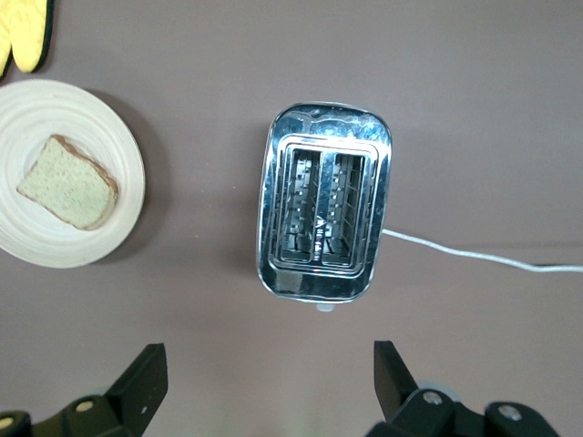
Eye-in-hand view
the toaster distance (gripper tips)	28.0 centimeters.
